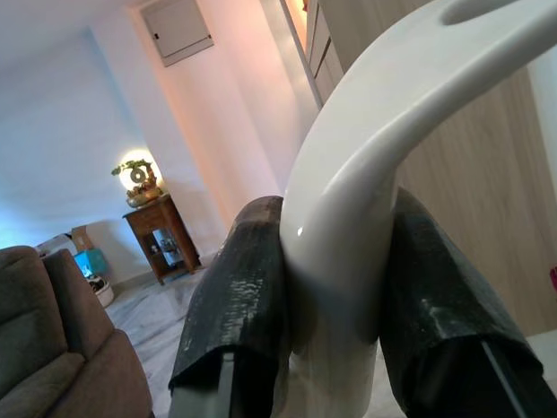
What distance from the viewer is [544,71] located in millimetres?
886

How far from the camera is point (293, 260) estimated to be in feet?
0.217

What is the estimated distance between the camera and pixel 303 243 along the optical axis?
6.3 centimetres

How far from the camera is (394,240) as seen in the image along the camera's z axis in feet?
0.226

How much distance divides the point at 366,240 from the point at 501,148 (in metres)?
1.131

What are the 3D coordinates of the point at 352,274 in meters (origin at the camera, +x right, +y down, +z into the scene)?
(0.013, 0.011, 0.064)

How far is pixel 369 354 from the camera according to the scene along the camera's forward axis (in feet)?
0.264

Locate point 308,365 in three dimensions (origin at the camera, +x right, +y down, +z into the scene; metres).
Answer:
(0.006, 0.034, 0.079)

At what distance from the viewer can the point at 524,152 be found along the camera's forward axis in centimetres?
100.1

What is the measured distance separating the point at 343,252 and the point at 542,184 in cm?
120.4

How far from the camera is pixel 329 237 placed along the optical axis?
0.060 metres

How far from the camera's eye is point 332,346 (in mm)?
74

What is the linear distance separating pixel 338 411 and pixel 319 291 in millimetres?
43

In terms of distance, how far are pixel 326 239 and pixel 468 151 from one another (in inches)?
43.20

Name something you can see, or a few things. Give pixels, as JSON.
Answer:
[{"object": "wooden panel", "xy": [491, 175]}]
